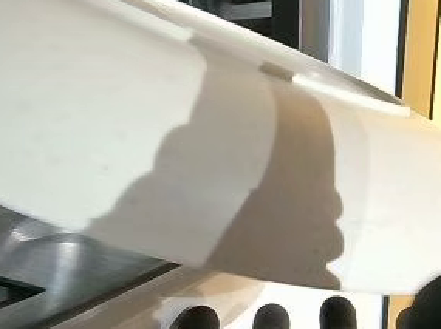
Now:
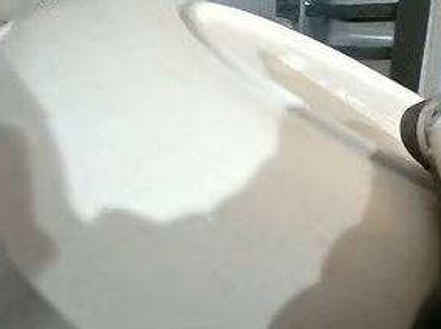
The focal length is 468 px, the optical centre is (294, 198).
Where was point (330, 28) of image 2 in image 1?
[219, 8]
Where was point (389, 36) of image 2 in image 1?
[268, 10]
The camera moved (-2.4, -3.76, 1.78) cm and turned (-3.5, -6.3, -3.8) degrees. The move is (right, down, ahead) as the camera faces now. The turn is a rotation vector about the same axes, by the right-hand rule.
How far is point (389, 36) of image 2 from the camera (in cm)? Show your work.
In image 1: (268, 10)
Lens distortion: small
Corrected for the turn = (268, 10) rotated by (3.5, 6.3, 3.8) degrees = (333, -24)
Shift in y = -24 - 36 = -60 px
Pixels from centre = -24 - 198 = -222 px
Depth = (focal length * move down - pixels from centre * move ahead) / shift = (468 * (-3.76) - (-222) * 1.78) / (-60) = (-1759.68 - (-395.16)) / (-60) = -1364.52 / (-60) = 22.7 cm
